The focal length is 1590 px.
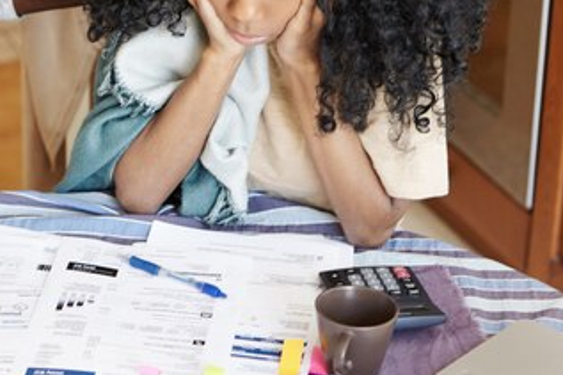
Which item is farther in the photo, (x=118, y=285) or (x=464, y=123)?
(x=464, y=123)

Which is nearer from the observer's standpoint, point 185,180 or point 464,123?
point 185,180

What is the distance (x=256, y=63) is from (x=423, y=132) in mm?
221

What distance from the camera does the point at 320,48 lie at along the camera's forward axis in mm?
1745

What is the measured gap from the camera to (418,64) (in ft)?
5.62

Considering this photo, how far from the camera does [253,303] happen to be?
162 centimetres

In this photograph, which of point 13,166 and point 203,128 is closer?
point 203,128

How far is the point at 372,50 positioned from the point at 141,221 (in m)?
0.32

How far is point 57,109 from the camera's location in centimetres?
229

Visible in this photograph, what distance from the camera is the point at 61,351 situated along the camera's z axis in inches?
60.1

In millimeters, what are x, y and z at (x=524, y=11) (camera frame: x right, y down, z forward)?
(409, -296, 2699)

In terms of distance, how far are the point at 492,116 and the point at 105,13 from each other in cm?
120

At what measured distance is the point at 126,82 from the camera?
1.83 m

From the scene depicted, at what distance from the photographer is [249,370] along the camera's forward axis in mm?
1519

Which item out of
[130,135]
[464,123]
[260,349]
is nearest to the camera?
[260,349]

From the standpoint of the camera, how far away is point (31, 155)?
2440 millimetres

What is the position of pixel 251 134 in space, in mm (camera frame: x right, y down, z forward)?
(-35, -62, 1853)

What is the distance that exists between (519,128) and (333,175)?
1105 mm

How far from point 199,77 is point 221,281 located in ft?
0.87

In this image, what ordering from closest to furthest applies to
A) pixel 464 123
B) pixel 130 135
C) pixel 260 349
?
pixel 260 349, pixel 130 135, pixel 464 123

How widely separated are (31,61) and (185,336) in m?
0.88

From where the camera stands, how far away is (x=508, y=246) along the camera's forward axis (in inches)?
115

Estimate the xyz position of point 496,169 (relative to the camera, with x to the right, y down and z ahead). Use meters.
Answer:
(0.39, -0.03, 2.89)
